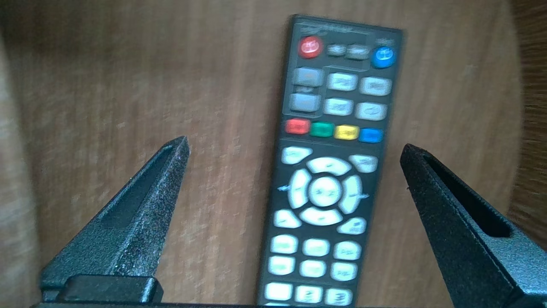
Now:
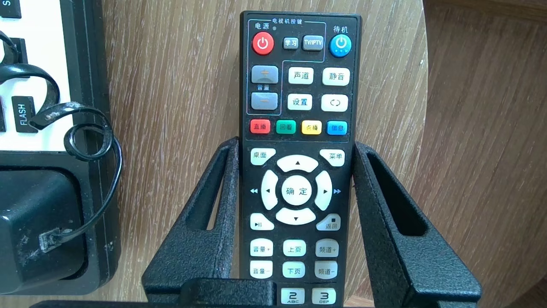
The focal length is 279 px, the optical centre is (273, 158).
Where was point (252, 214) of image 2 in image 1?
moved
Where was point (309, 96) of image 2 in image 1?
moved
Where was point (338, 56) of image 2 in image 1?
moved
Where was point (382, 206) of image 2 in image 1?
on the gripper
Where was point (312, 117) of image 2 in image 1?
moved
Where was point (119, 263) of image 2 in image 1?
out of view
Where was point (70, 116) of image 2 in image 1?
out of view
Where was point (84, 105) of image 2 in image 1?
out of view
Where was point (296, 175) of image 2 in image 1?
moved
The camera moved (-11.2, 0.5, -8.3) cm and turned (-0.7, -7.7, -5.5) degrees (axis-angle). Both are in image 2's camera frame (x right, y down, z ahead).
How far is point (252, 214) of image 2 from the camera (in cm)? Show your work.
In image 1: it moved, so can't triangulate
Depth ≈ 11.8 cm
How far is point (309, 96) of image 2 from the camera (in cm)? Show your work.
In image 1: it moved, so can't triangulate
Depth ≈ 11.1 cm
